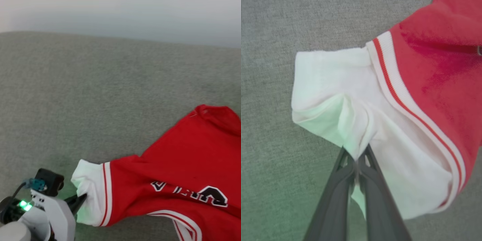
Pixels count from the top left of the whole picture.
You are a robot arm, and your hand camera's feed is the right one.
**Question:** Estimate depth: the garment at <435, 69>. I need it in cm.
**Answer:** Roughly 14.6 cm

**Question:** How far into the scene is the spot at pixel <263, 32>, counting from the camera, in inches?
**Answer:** Roughly 5.0 in

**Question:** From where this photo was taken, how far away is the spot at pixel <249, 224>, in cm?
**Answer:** Roughly 11.5 cm

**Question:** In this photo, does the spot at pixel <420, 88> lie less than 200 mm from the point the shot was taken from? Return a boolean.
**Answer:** True

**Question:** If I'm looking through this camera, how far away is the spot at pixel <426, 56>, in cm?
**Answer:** Roughly 14.6 cm

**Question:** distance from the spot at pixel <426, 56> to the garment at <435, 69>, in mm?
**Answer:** Roughly 14 mm

